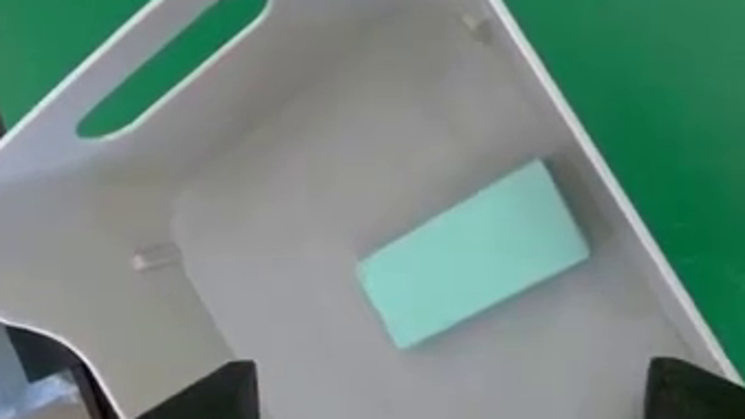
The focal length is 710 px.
Input: Please check if the mint green cube seen at [501, 241]'s width goes beyond 0.04 metres. Return a boolean.
Output: False
Input: Let me know the depth of the mint green cube seen at [501, 241]. Reply in plain English.
Output: Close to 0.181 metres.
